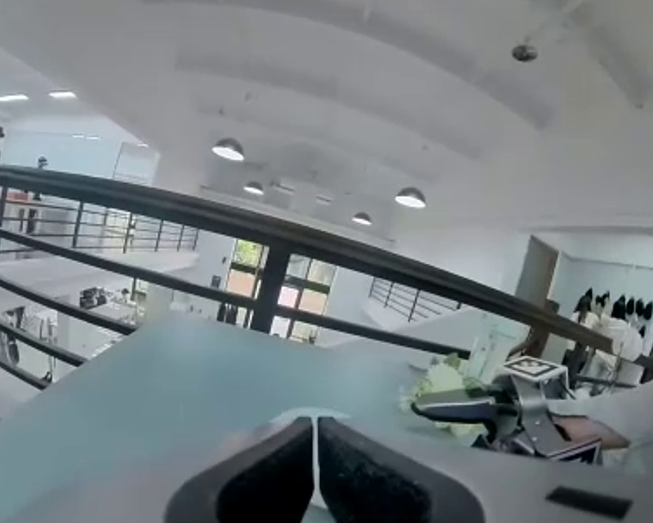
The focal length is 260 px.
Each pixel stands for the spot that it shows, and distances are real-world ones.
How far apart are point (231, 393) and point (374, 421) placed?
20.0cm

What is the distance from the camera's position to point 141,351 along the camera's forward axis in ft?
1.03

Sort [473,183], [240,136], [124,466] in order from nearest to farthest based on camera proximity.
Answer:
1. [124,466]
2. [473,183]
3. [240,136]

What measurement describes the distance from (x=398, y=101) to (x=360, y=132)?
103.1 cm

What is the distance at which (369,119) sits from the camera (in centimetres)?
412.2

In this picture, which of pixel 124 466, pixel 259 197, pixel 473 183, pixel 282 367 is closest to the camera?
pixel 124 466

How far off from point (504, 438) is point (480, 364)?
0.31 m

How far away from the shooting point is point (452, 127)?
3.72m

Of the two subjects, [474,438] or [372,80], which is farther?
[372,80]

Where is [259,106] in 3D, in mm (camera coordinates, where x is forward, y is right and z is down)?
(4322, -1147, -2783)

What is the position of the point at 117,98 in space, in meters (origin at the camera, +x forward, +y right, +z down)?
(2.912, -2.973, -2.495)

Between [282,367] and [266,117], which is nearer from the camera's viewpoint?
[282,367]

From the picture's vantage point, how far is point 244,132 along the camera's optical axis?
510.4 centimetres

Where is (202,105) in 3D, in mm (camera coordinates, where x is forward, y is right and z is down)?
(4375, -2285, -3026)

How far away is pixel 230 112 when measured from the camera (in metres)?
4.52

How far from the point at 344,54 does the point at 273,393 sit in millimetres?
3944

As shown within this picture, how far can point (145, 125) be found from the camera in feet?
12.22

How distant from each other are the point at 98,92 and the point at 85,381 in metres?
4.43

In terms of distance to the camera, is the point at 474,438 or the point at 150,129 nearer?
the point at 474,438

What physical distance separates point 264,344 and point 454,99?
160.60 inches

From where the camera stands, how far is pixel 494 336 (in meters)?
0.48

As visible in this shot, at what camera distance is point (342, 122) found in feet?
14.30

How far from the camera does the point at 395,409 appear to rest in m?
0.37
